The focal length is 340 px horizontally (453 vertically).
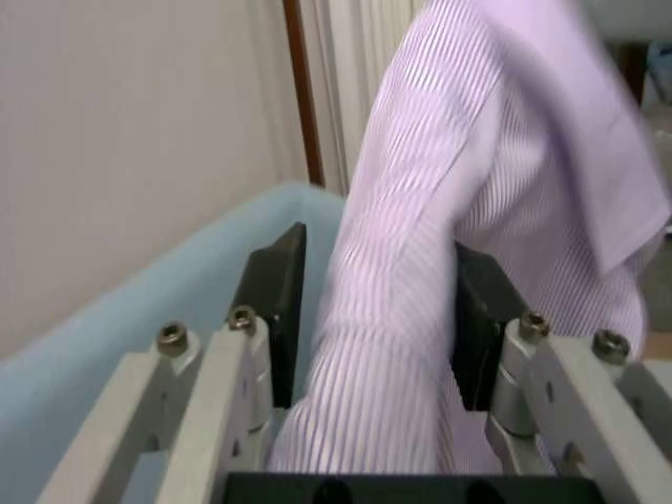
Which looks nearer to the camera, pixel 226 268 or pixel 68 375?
pixel 68 375

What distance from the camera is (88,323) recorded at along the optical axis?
46.5 centimetres

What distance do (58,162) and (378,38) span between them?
3.335 feet

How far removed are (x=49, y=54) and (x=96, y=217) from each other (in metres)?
0.191

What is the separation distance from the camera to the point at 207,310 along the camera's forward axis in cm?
59.0

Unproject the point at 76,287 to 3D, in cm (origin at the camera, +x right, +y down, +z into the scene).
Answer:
(-41.7, 4.2, 54.9)

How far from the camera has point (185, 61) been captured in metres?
0.709

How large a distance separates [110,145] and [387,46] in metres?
0.947

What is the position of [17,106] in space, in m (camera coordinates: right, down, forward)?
(-0.447, -0.155, 0.481)

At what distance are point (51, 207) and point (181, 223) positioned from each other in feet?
0.739

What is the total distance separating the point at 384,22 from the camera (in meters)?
1.193

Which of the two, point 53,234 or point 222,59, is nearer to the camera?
point 53,234

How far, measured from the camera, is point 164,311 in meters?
0.529

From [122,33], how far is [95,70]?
0.077 metres

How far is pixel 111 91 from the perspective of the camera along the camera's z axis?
586 mm

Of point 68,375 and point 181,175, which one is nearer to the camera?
point 68,375

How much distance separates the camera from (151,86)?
64.7 cm

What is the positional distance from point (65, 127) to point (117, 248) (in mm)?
162

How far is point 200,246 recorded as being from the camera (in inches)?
24.46

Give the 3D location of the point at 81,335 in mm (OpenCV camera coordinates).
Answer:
(-336, 83, 452)

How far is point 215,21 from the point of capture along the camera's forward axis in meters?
0.777
